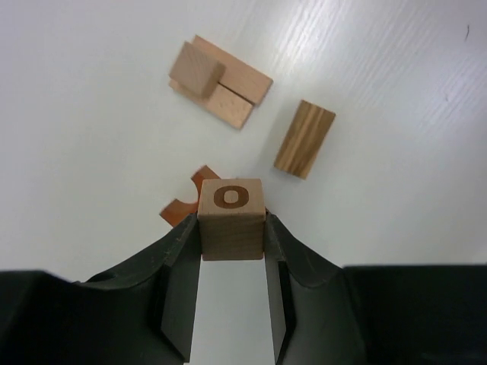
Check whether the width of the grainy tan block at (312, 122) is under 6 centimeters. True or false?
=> True
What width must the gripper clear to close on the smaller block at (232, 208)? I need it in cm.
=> About 3.0 centimeters
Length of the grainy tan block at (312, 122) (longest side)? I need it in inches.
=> About 2.3 inches
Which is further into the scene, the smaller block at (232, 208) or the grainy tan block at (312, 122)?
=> The grainy tan block
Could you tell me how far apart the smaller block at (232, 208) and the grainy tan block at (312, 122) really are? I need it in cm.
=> About 13.4 centimeters
